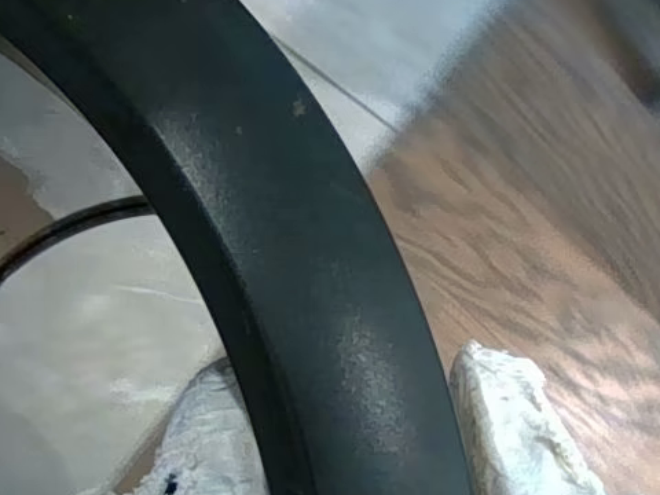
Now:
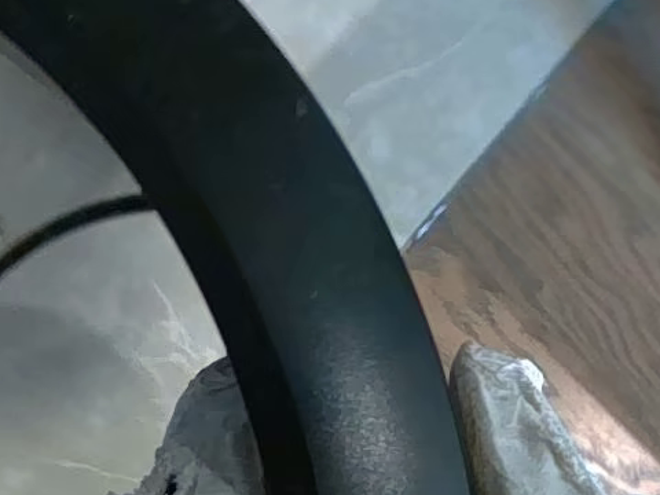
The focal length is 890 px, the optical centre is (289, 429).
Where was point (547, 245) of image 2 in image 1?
[521, 116]
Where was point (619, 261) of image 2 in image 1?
[578, 128]
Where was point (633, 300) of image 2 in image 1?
[590, 158]
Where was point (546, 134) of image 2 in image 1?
[516, 26]
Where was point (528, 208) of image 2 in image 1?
[504, 86]
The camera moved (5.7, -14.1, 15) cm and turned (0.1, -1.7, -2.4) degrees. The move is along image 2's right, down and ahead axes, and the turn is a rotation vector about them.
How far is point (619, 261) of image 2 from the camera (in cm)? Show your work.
Match in image 1: (578, 128)
Lens distortion: small
Corrected for the turn = (578, 128) rotated by (-0.1, 1.7, 2.4) degrees = (620, 140)
Shift in y = 140 − 261 = -121 px
Pixels from centre = 140 − 429 = -289 px
Depth = (focal length × move down − pixels from centre × move ahead) / shift = (890 × (-14.1) − (-289) × 15) / (-121) = (-12549 − (-4335)) / (-121) = -8214 / (-121) = 67.9 cm
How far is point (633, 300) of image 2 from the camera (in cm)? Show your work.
Match in image 1: (590, 158)
Lens distortion: small
Corrected for the turn = (590, 158) rotated by (-0.1, 1.7, 2.4) degrees = (631, 170)
Shift in y = 170 − 300 = -130 px
Pixels from centre = 170 − 429 = -259 px
Depth = (focal length × move down − pixels from centre × move ahead) / shift = (890 × (-14.1) − (-259) × 15) / (-130) = (-12549 − (-3885)) / (-130) = -8664 / (-130) = 66.6 cm
